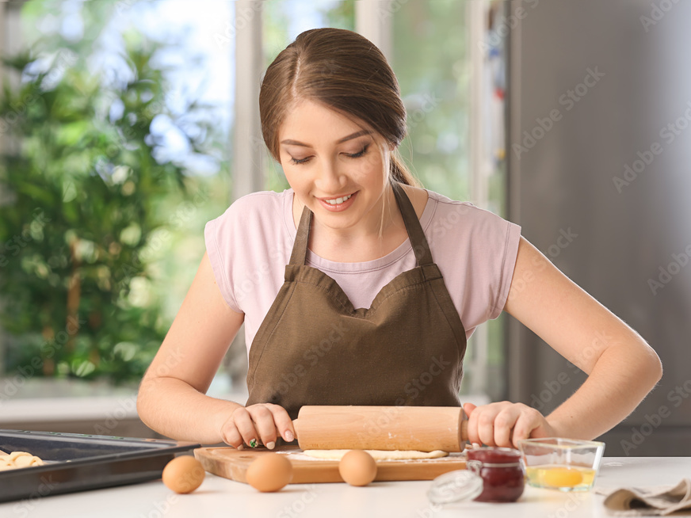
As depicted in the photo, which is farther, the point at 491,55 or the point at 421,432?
the point at 491,55

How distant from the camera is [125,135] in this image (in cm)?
292

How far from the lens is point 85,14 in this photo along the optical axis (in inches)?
120

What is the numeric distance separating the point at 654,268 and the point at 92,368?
2.10m

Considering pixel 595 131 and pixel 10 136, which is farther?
pixel 10 136

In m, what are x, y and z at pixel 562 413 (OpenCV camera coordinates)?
(0.37, 0.26, 1.24)

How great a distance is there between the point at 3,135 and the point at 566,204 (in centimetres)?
224

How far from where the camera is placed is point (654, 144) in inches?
86.7

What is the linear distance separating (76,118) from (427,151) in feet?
4.80

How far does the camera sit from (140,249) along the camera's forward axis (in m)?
2.94

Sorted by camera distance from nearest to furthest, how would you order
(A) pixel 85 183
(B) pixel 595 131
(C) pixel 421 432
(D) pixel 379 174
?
(C) pixel 421 432 < (D) pixel 379 174 < (B) pixel 595 131 < (A) pixel 85 183

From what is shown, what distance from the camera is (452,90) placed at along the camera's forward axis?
320 cm

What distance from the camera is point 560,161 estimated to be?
7.26ft

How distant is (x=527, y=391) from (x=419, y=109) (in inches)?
56.8

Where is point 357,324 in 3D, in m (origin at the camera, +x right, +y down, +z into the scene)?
(0.02, 0.12, 1.35)

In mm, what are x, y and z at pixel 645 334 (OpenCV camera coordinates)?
(891, 225, 2186)

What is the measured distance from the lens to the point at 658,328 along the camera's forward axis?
2.18 metres

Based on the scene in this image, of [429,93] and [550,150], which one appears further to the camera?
[429,93]

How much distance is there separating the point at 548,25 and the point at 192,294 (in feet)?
4.58

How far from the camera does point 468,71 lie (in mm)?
3207

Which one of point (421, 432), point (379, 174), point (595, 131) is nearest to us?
point (421, 432)

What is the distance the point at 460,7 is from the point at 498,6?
2.19 feet

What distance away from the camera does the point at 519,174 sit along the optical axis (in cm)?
223
